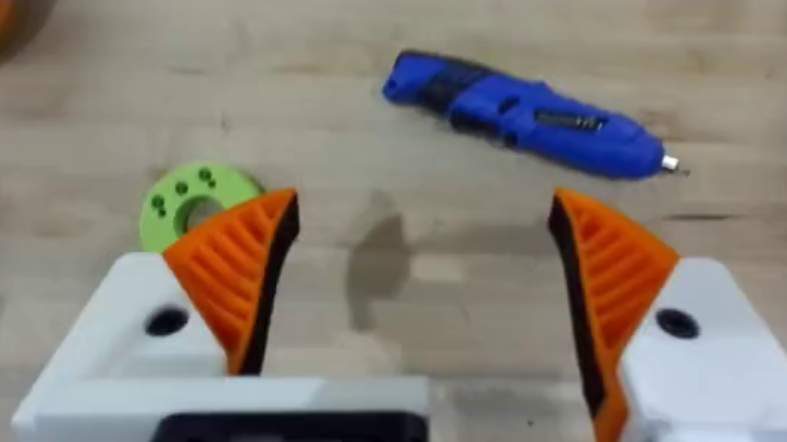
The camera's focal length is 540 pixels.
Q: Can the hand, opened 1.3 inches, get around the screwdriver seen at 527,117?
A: no
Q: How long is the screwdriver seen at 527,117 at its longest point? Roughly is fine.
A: 9 inches
